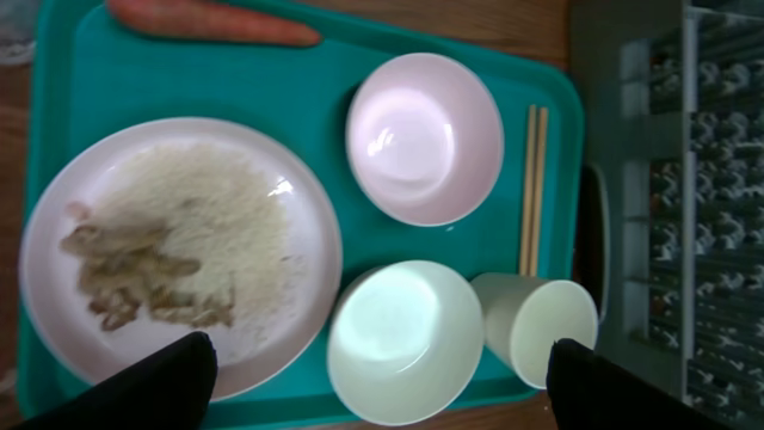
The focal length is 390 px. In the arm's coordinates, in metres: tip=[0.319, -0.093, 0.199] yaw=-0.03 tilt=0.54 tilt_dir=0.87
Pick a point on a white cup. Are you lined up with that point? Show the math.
White cup: pixel (540, 311)
Spot straight below the gripper: (286, 253)
Error right in the picture ≈ 0.160 m
Error up in the picture ≈ -0.036 m
Picture right, in the arm's axes = (cos(yaw), sin(yaw)) = (cos(-0.03), sin(-0.03)) = (1.000, -0.030)
Picture up, in the arm's axes = (-sin(yaw), cos(yaw)) = (0.030, 1.000)
Move = error right × picture right + error up × picture up = 0.160 × (1.000, -0.030) + (-0.036) × (0.030, 1.000) = (0.159, -0.041) m
Goal = tip + move = (0.319, -0.093) + (0.159, -0.041) = (0.478, -0.134) m
Distance to move = √(0.159² + (-0.041)²) = 0.164 m
Lined up (within 0.02 m)? 0.164 ≥ 0.02, so no
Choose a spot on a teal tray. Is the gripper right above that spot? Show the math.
Teal tray: pixel (117, 79)
Spot straight below the gripper: (286, 253)
Error right in the picture ≈ -0.105 m
Error up in the picture ≈ 0.115 m
Picture right, in the arm's axes = (cos(yaw), sin(yaw)) = (cos(-0.03), sin(-0.03)) = (1.000, -0.030)
Picture up, in the arm's axes = (-sin(yaw), cos(yaw)) = (0.030, 1.000)
Move = error right × picture right + error up × picture up = -0.105 × (1.000, -0.030) + 0.115 × (0.030, 1.000) = (-0.102, 0.118) m
Goal = tip + move = (0.319, -0.093) + (-0.102, 0.118) = (0.217, 0.025) m
Distance to move = √((-0.102)² + 0.118²) = 0.156 m
Lined up (within 0.02 m)? 0.156 ≥ 0.02, so no
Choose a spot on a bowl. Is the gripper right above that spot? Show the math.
Bowl: pixel (425, 130)
Spot straight below the gripper: (286, 253)
Error right in the picture ≈ 0.108 m
Error up in the picture ≈ 0.095 m
Picture right, in the arm's axes = (cos(yaw), sin(yaw)) = (cos(-0.03), sin(-0.03)) = (1.000, -0.030)
Picture up, in the arm's axes = (-sin(yaw), cos(yaw)) = (0.030, 1.000)
Move = error right × picture right + error up × picture up = 0.108 × (1.000, -0.030) + 0.095 × (0.030, 1.000) = (0.111, 0.092) m
Goal = tip + move = (0.319, -0.093) + (0.111, 0.092) = (0.430, -0.001) m
Distance to move = √(0.111² + 0.092²) = 0.144 m
Lined up (within 0.02 m)? 0.144 ≥ 0.02, so no
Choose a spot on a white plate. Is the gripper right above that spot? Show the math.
White plate: pixel (97, 352)
Spot straight below the gripper: (286, 253)
Error right in the picture ≈ -0.116 m
Error up in the picture ≈ -0.058 m
Picture right, in the arm's axes = (cos(yaw), sin(yaw)) = (cos(-0.03), sin(-0.03)) = (1.000, -0.030)
Picture up, in the arm's axes = (-sin(yaw), cos(yaw)) = (0.030, 1.000)
Move = error right × picture right + error up × picture up = -0.116 × (1.000, -0.030) + (-0.058) × (0.030, 1.000) = (-0.118, -0.055) m
Goal = tip + move = (0.319, -0.093) + (-0.118, -0.055) = (0.201, -0.148) m
Distance to move = √((-0.118)² + (-0.055)²) = 0.130 m
Lined up (within 0.02 m)? 0.130 ≥ 0.02, so no
